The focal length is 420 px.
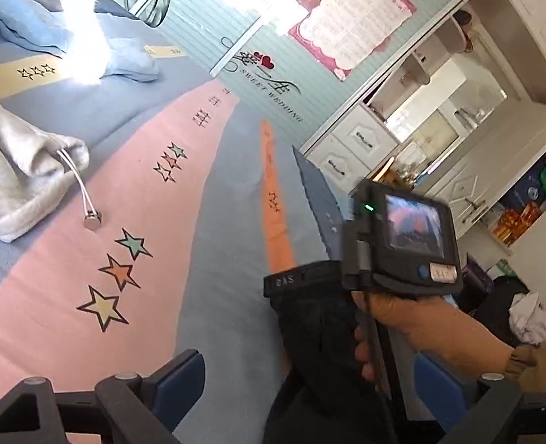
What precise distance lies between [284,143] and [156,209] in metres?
1.025

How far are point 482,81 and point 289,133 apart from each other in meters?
1.964

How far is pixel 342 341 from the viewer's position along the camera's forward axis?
0.348 metres

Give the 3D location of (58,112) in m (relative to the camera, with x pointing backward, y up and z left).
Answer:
(-0.410, 0.125, 0.239)

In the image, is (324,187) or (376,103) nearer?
(324,187)

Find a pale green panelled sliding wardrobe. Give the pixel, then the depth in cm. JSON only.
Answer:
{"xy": [217, 16], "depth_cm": 208.5}

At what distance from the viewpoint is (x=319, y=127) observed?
2.401 meters

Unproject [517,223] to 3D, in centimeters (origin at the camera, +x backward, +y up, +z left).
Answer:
(-251.7, 1.3, -166.8)

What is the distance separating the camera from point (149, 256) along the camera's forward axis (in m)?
0.340

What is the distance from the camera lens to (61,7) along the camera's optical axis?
62.8cm

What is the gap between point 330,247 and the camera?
780 mm

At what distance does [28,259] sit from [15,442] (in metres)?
0.204

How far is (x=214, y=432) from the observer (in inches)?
9.30

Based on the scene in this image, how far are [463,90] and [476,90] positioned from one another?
0.440ft

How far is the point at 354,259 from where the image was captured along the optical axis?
29.9cm

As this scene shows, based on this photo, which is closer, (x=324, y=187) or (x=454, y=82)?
(x=324, y=187)

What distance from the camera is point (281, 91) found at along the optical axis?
2291 mm

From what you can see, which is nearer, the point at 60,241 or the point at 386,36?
the point at 60,241

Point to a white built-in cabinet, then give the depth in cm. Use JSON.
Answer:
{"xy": [518, 55], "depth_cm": 254.6}
